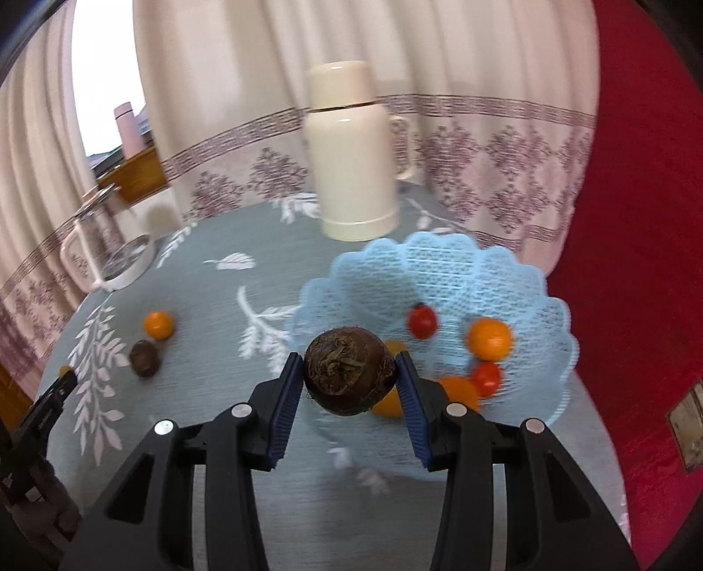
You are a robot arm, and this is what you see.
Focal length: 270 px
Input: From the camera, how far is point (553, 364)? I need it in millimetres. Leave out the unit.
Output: 144
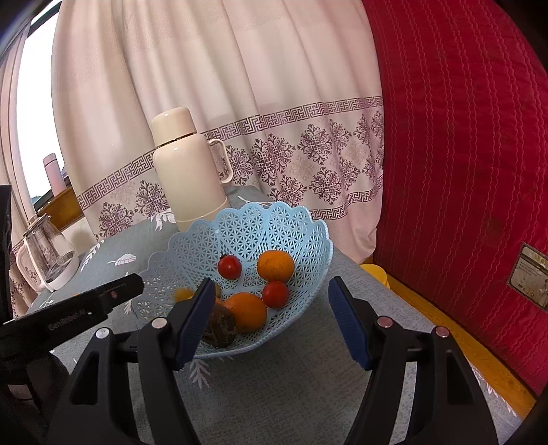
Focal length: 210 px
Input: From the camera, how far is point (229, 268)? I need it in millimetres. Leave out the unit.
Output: 237
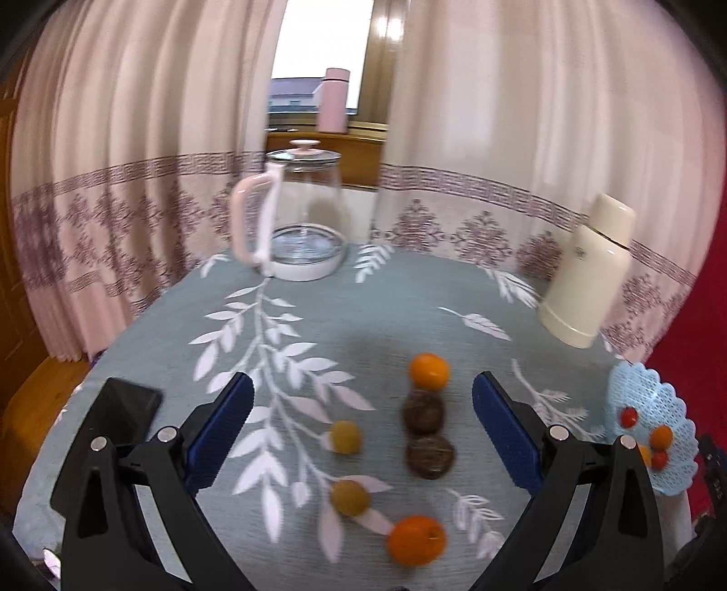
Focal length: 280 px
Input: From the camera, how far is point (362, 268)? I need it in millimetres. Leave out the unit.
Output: 472
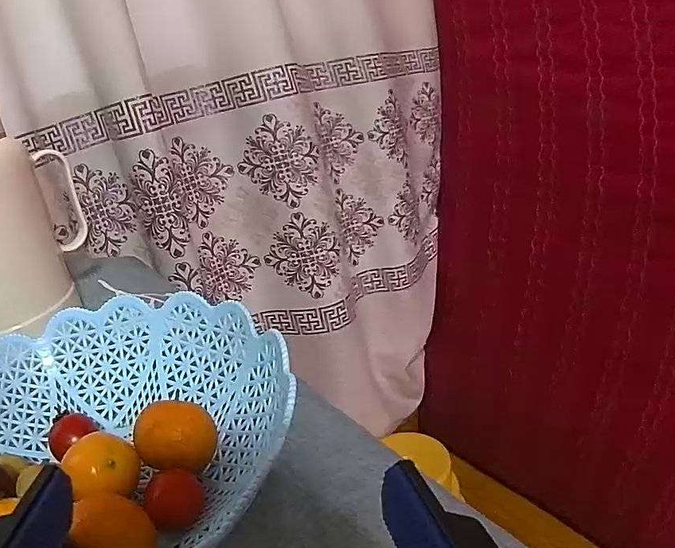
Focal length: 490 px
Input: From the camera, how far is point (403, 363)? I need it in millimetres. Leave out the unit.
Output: 1052
